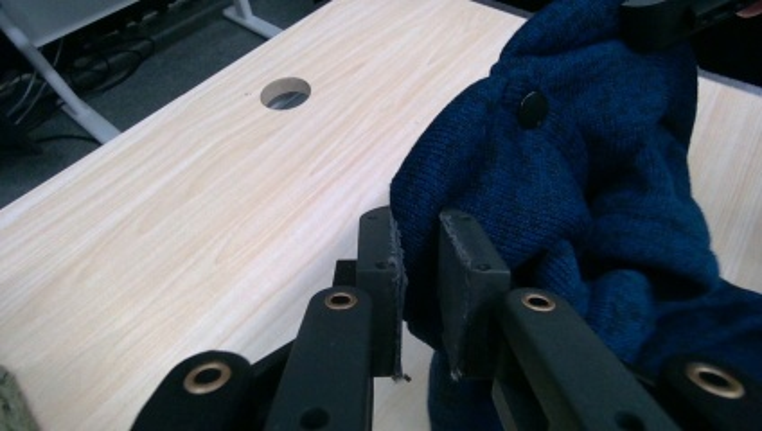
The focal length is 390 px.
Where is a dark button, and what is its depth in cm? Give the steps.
Location: (534, 108)
Edges: (532, 92), (532, 128)
Apparent size = 128 - 92 = 36 px
True size: about 1.1 cm
Distance from the camera = focal length * true size / apparent size = 390 * 1.1 / 36 = 11.9 cm
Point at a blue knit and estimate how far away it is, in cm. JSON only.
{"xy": [577, 205], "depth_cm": 10.9}
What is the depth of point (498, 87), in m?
0.104
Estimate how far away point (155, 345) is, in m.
0.246
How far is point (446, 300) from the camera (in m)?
0.087
